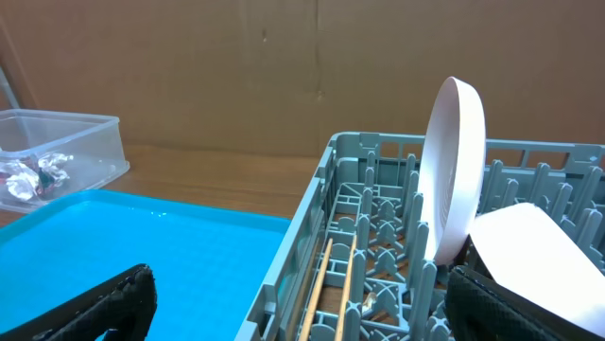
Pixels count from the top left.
Which one's nearer, the point at column 221, row 27 or the point at column 337, row 294?
=> the point at column 337, row 294
The point at column 253, row 170 from the point at column 289, row 296, distance in inches? A rough figure will do.
=> 15 in
How far is the point at column 456, row 62 located from the point at column 420, row 219 in inches? A rough figure will do.
=> 13 in
distance from camera to the point at column 524, row 122 in inches? A rough figure will do.
=> 20 in
I'd like the distance from the camera to the point at column 420, row 219. Answer in inches. A rough figure will do.
=> 13 in
